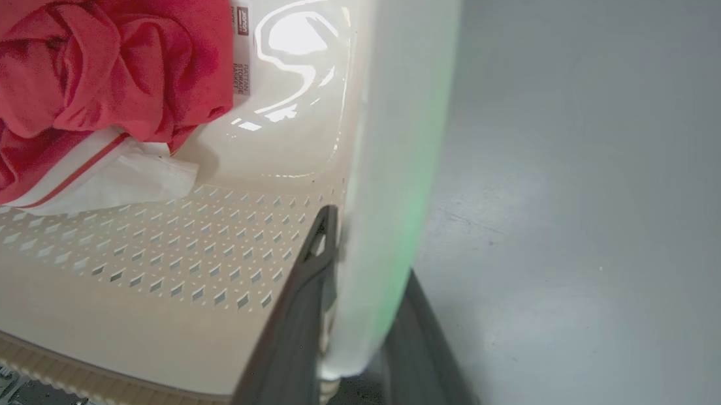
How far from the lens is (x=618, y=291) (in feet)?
0.995

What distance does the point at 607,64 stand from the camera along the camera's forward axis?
221 millimetres

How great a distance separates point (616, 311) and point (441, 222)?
0.190 metres

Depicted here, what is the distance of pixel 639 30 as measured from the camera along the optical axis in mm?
208

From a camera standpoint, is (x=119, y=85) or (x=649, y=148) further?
(x=649, y=148)

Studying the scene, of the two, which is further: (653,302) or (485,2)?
(653,302)

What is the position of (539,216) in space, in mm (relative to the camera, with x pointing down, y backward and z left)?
(12, -284, -153)

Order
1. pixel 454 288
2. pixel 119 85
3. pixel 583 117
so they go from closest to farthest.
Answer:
pixel 119 85
pixel 583 117
pixel 454 288

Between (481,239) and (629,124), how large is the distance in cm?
14.2

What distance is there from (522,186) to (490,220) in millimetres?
40

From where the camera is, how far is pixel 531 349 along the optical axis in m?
0.359

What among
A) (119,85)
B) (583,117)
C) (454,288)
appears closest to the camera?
(119,85)

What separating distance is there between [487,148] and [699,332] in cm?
28.1

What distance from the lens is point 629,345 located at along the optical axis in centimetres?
33.1

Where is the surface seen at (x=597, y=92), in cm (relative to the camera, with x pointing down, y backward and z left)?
(-7.8, -23.1, -16.7)

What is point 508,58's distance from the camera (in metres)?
0.231

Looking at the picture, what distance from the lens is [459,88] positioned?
24.9 centimetres

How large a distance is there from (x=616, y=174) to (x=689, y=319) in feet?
0.585

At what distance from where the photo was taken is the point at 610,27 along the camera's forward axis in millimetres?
210

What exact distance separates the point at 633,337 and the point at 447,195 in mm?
243

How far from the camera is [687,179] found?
0.247m

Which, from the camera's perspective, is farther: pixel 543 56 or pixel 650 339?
pixel 650 339

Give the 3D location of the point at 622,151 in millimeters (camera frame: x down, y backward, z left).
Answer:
(-38, -246, -196)
